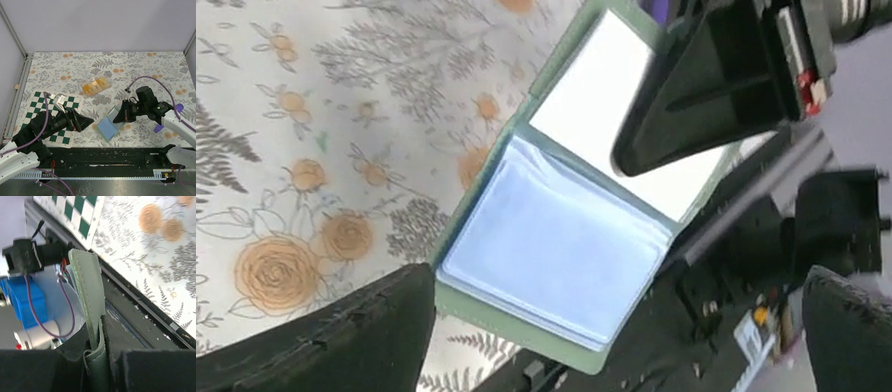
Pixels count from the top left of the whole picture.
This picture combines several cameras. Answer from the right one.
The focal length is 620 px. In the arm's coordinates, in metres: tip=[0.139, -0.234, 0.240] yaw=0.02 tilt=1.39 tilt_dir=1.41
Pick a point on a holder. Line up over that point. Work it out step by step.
Holder: at (556, 252)
Where the gripper would land: (295, 386)
Gap right in the image: about 0.061 m
Gap up in the image: about 0.051 m
Image right, in the arm's axes = (cos(yaw), sin(yaw)) = (cos(0.02), sin(0.02)) = (1.000, 0.020)
Image up, in the arm's axes = (-sin(yaw), cos(yaw)) = (-0.020, 1.000)
Move = gap right * image right + gap up * image up = 0.061 * (1.000, 0.020) + 0.051 * (-0.020, 1.000) = (0.060, 0.052) m
New position = tip + move = (0.139, -0.234) + (0.060, 0.052) = (0.199, -0.182) m
Length of the move = sqrt(0.060^2 + 0.052^2) = 0.079 m
Already lined up (within 0.02 m)? 0.079 >= 0.02, so no
